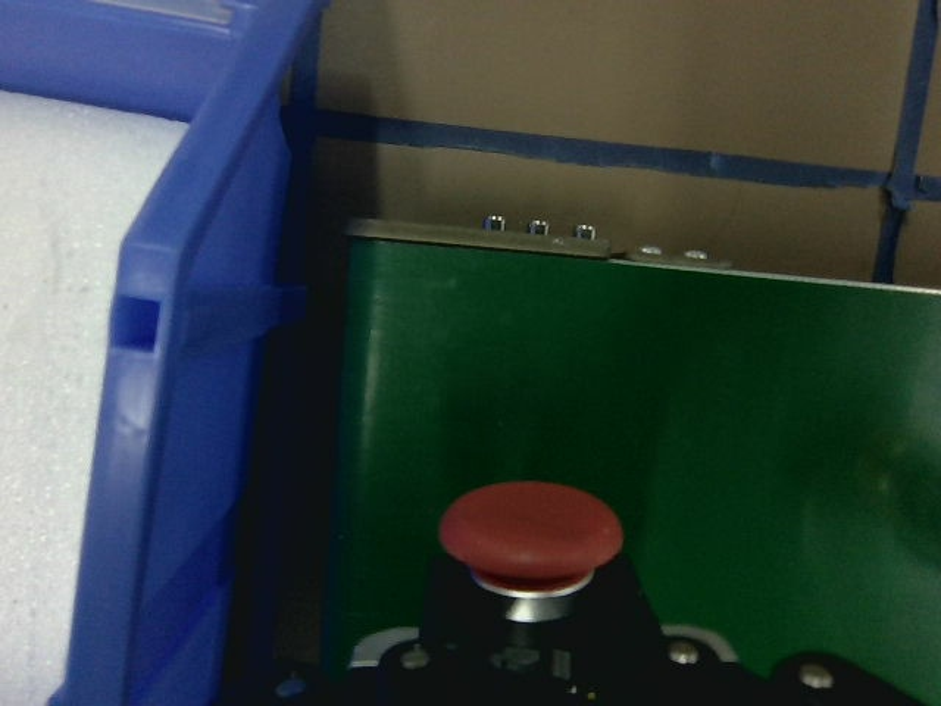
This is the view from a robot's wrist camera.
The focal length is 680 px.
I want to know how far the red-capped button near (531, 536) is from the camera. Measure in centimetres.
roughly 13.4 cm
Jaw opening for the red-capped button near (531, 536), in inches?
roughly 1.5 in
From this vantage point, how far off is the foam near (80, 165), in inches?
roughly 9.2 in
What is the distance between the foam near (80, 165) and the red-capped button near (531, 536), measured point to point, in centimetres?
roughly 20.5 cm
